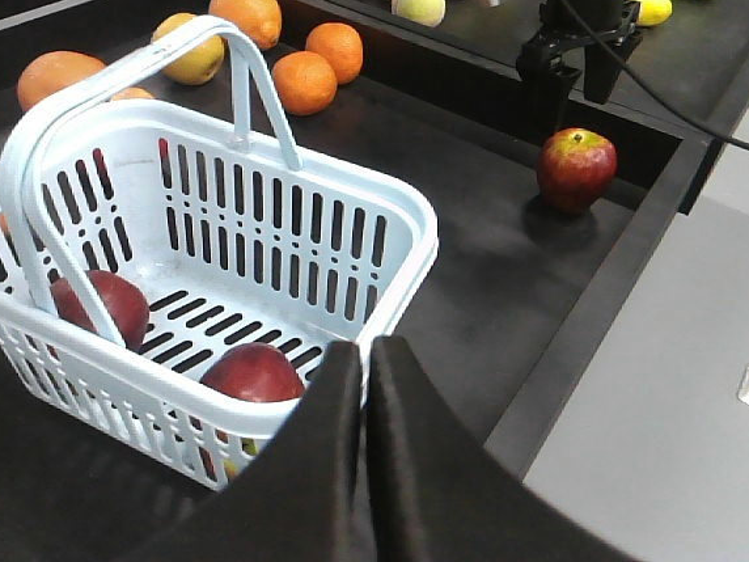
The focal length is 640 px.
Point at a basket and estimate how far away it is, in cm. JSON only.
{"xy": [252, 237], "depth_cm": 49.8}
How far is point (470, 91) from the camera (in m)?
0.770
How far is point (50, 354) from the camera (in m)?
0.373
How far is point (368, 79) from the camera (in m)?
0.845
